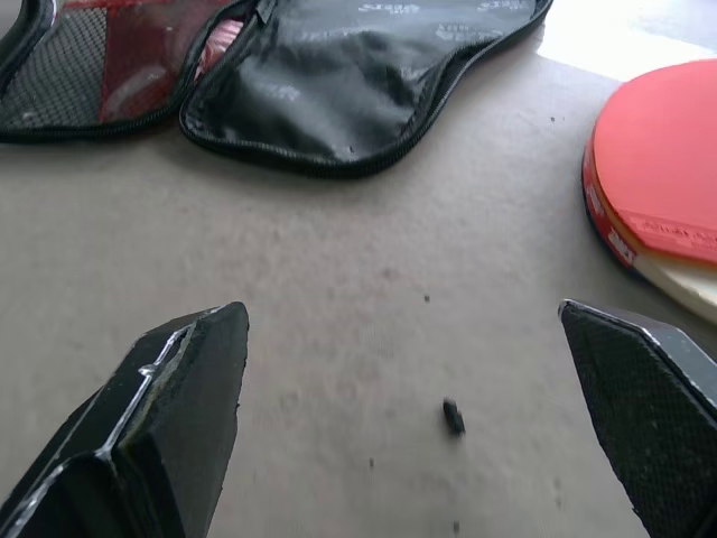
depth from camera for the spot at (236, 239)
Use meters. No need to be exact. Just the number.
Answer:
0.17
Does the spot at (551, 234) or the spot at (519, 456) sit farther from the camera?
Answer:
spot at (551, 234)
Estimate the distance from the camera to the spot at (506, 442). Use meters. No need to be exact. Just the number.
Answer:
0.12
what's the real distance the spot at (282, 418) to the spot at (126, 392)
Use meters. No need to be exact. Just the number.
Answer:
0.07
